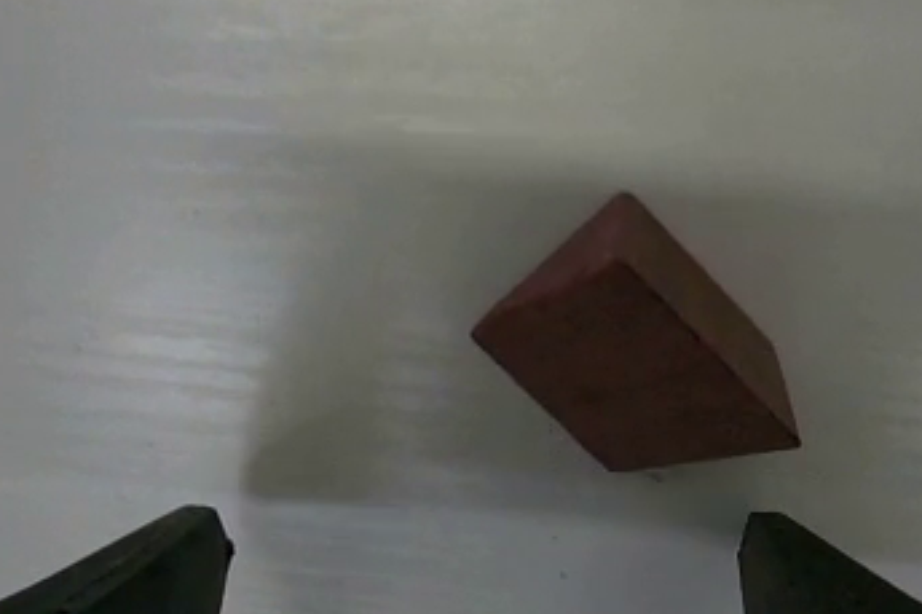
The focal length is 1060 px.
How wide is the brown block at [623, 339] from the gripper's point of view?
0.033 m wide.
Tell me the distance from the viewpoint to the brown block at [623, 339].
Roughly 0.122 m.
